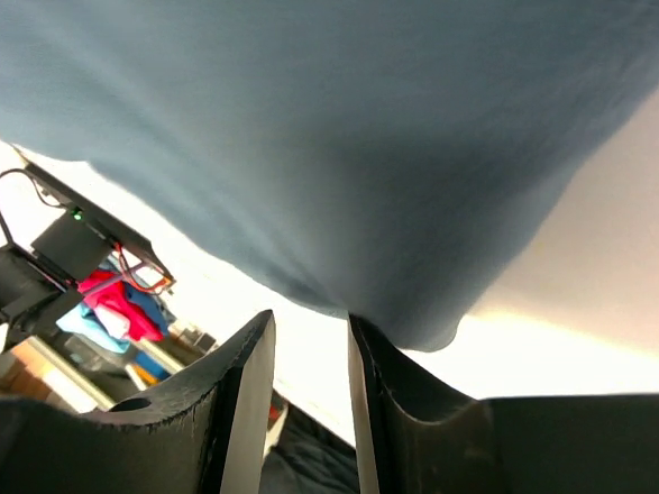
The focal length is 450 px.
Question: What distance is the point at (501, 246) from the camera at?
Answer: About 10.7 cm

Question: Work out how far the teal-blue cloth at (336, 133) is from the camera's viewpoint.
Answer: About 10.7 cm

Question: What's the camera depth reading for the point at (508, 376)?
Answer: About 17.0 cm

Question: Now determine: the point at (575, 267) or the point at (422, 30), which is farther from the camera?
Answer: The point at (575, 267)

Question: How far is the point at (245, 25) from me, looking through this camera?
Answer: About 9.6 cm

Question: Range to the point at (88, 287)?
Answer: About 48.8 cm

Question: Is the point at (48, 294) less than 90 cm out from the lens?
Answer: Yep

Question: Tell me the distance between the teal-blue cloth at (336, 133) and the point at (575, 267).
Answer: About 6.3 cm

